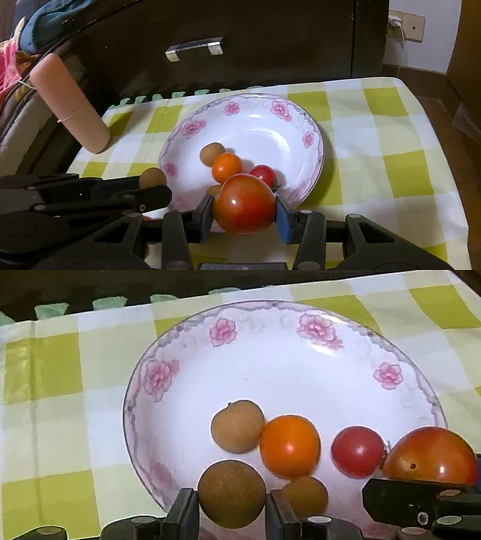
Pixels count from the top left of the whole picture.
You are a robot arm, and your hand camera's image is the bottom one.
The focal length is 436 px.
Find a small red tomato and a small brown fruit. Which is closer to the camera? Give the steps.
Small red tomato: at (358, 451), depth: about 22.8 cm
Small brown fruit: at (232, 494), depth: about 14.6 cm
Compare the depths: 14.6 < 22.8
Closer to the camera: small brown fruit
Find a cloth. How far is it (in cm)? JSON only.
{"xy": [35, 427], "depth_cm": 24.8}
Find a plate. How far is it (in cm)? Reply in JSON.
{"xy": [180, 351], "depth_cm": 26.8}
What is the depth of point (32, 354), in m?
0.282
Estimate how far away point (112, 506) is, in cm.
22.4
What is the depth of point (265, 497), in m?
0.152
